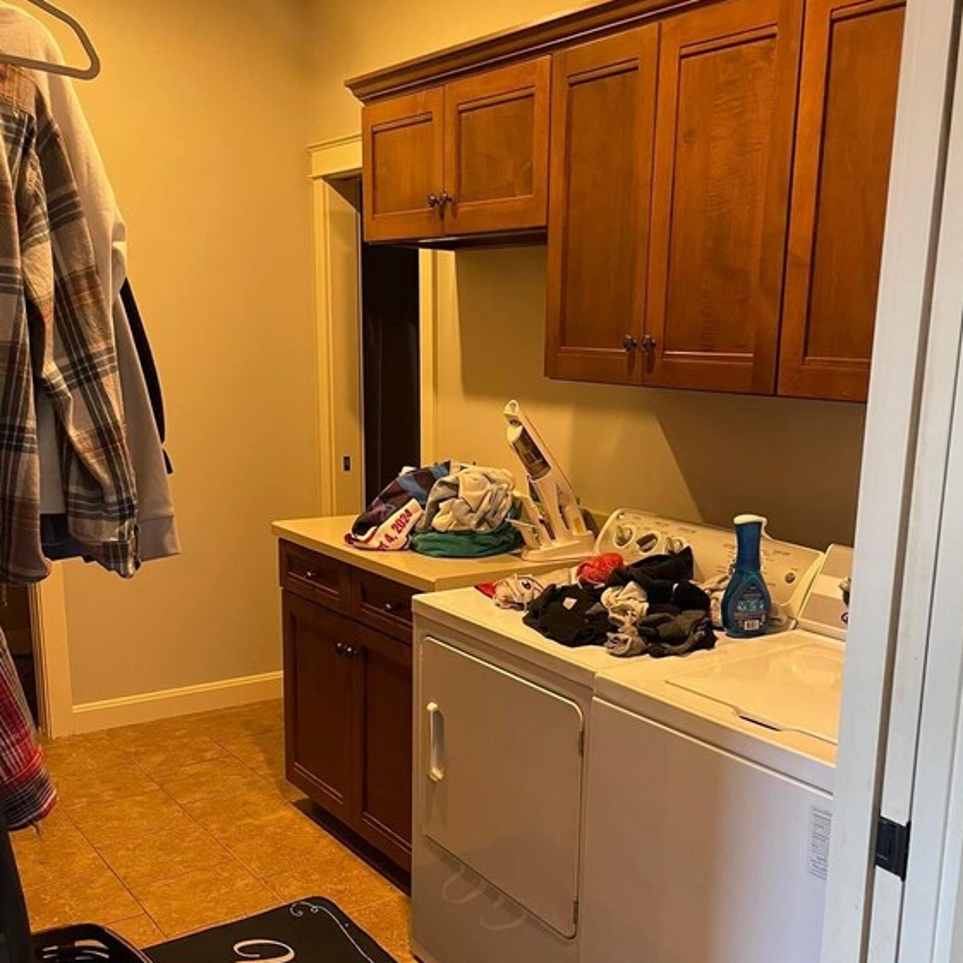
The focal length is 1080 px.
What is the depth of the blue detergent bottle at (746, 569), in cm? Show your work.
Opposite edges: (746, 514), (745, 637)
Actual size ≈ 25.5 cm
Size in pixels = √((746 − 745)² + (637 − 514)²) = 123 px
Depth = focal length × actual size ÷ size in pixels = 1080 × 25.5 ÷ 123 = 223.9 cm
